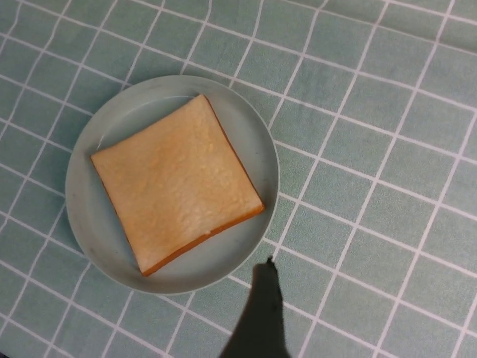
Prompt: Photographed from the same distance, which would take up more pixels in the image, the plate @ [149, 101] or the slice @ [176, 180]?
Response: The plate.

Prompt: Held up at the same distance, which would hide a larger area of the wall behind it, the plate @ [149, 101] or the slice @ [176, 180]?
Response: The plate.

